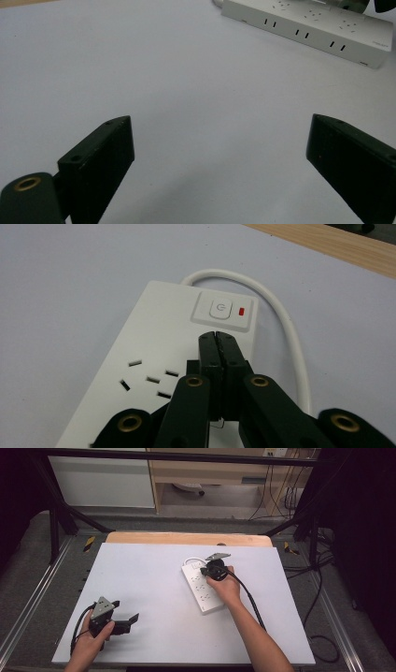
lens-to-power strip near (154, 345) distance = 12.5 centimeters
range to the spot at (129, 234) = 23.8 centimeters
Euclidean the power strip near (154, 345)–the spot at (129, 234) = 17.8 centimeters
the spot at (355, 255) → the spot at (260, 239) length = 11.3 centimeters
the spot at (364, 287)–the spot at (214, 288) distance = 13.2 centimeters
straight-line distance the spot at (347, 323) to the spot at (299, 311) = 3.6 centimeters
